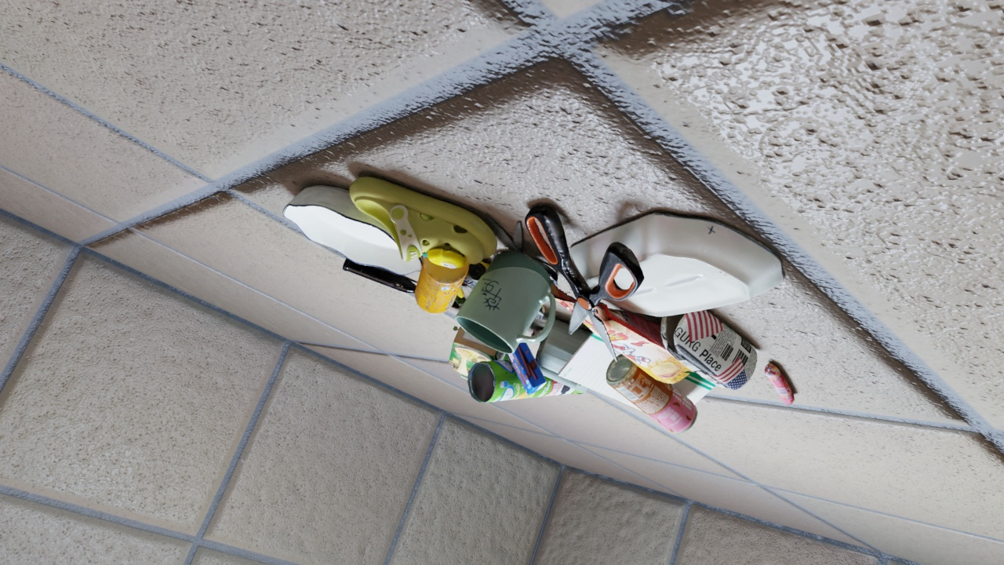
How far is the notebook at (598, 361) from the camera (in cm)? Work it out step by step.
Edge pixels: (573, 355), (698, 402)
Actual size: about 19.8 cm
Apparent size = sqrt((698 - 573)^2 + (402 - 355)^2) = 134 px
Focal length: about 720 px
Depth = focal length * actual size / apparent size = 720 * 19.8 / 134 = 106.4 cm
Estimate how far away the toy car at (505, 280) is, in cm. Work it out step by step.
Edge pixels: (459, 314), (551, 281)
Actual size: about 13.9 cm
Apparent size = sqrt((551 - 459)^2 + (314 - 281)^2) = 98 px
Depth = focal length * actual size / apparent size = 720 * 13.9 / 98 = 102.1 cm
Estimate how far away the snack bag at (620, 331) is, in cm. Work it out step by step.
Edge pixels: (555, 287), (685, 378)
Actual size: about 20.5 cm
Apparent size = sqrt((685 - 555)^2 + (378 - 287)^2) = 159 px
Depth = focal length * actual size / apparent size = 720 * 20.5 / 159 = 92.8 cm
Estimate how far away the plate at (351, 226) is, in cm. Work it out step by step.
Edge pixels: (312, 186), (414, 279)
Actual size: about 19.3 cm
Apparent size = sqrt((414 - 312)^2 + (279 - 186)^2) = 138 px
Depth = focal length * actual size / apparent size = 720 * 19.3 / 138 = 100.7 cm
